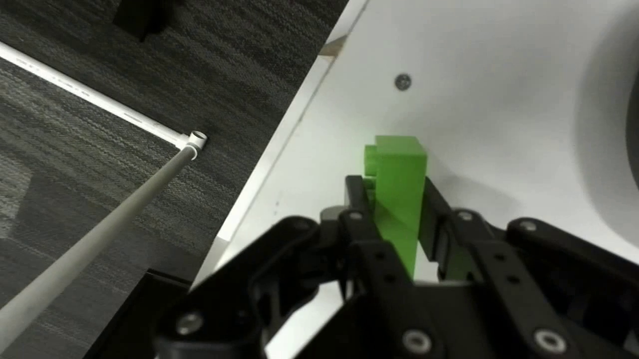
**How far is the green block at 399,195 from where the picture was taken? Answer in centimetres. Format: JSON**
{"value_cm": 14.7}

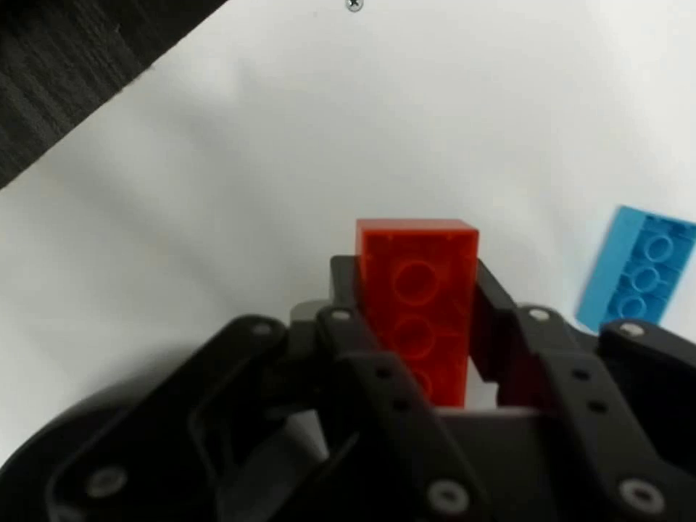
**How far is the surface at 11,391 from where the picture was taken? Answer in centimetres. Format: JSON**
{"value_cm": 27.3}

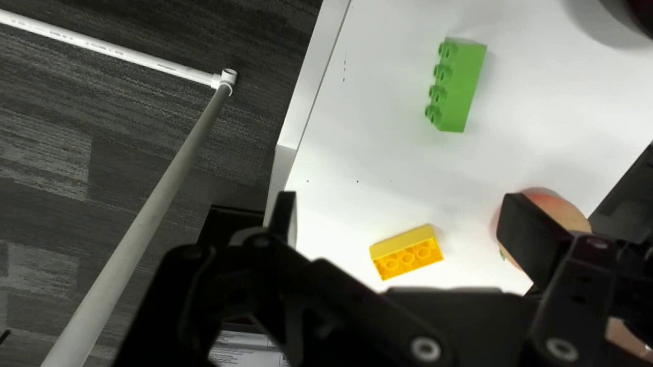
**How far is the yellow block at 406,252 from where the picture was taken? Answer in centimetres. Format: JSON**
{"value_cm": 35.7}

